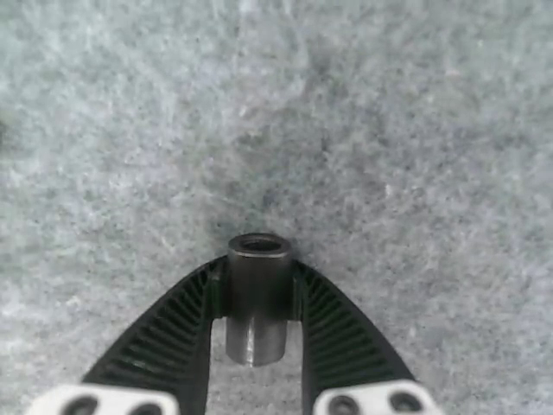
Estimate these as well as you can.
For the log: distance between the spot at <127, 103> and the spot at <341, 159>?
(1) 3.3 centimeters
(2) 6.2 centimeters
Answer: 2
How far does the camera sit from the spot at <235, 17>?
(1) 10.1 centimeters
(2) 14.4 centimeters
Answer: 1
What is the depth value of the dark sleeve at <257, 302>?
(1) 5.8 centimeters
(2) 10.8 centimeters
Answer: 2
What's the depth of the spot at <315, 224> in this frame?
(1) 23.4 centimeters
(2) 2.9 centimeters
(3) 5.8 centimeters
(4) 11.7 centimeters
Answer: 4
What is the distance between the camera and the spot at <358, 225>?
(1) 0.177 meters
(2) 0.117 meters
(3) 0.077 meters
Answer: 2
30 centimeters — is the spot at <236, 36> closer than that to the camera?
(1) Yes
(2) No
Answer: 1
